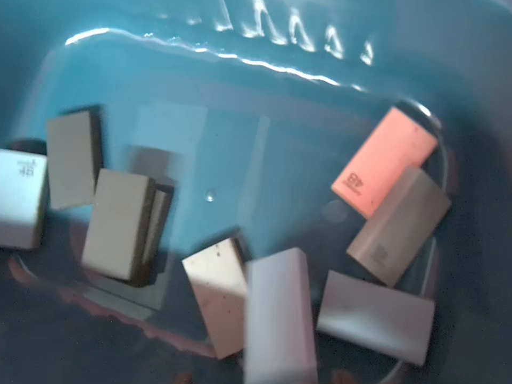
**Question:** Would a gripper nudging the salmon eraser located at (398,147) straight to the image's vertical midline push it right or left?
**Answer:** left

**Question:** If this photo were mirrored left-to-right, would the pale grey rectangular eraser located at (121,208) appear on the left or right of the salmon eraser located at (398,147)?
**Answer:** right

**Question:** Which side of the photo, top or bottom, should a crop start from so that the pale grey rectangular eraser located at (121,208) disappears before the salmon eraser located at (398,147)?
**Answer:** bottom

